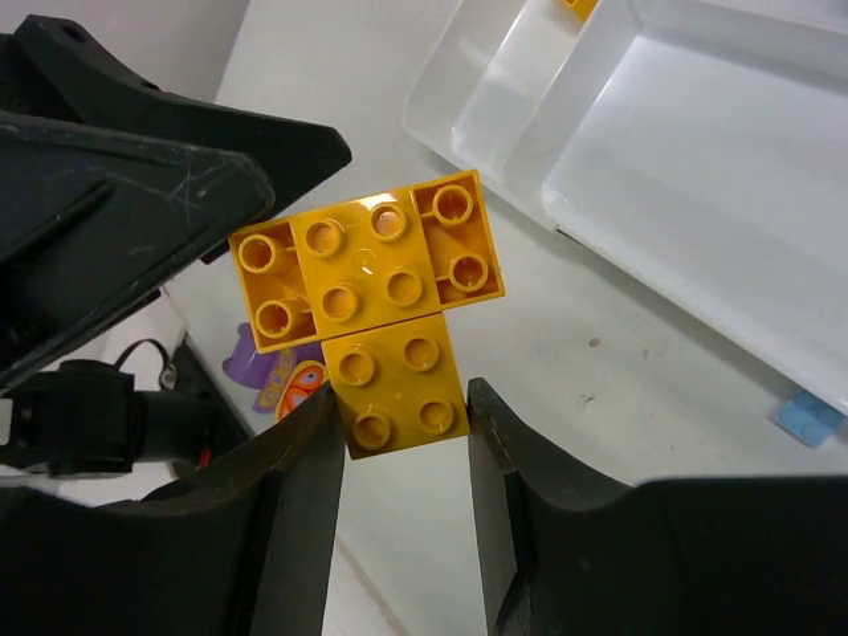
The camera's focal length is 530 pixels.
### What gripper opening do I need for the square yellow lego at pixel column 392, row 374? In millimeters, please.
30 mm

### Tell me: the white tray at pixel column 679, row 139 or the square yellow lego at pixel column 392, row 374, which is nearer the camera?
the square yellow lego

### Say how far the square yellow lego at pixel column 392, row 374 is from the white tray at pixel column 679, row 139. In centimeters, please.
18.6 cm

